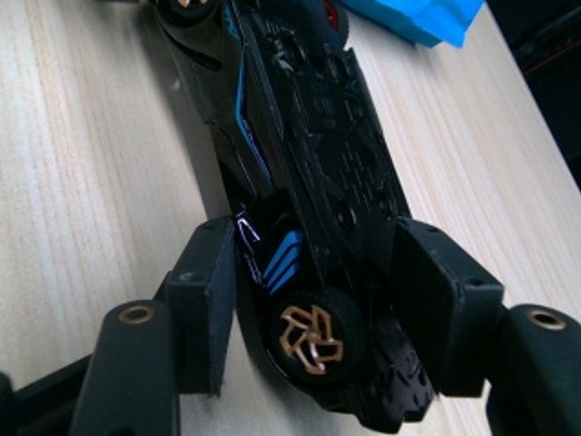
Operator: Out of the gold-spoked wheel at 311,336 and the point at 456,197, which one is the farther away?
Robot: point at 456,197
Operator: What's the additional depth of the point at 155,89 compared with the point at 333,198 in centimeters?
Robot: 2.8
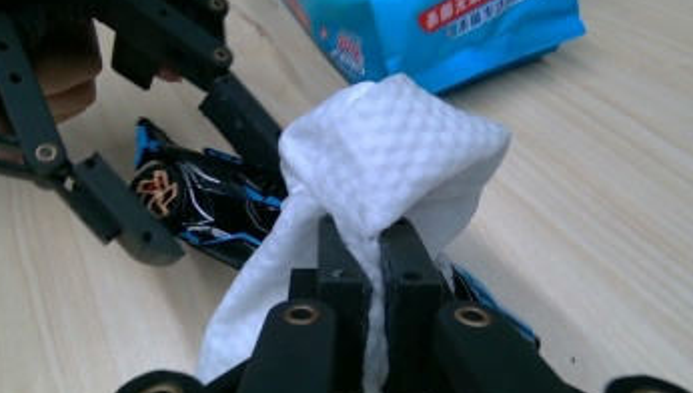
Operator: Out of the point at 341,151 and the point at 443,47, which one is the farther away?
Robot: point at 443,47
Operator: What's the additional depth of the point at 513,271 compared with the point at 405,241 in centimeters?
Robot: 9.3
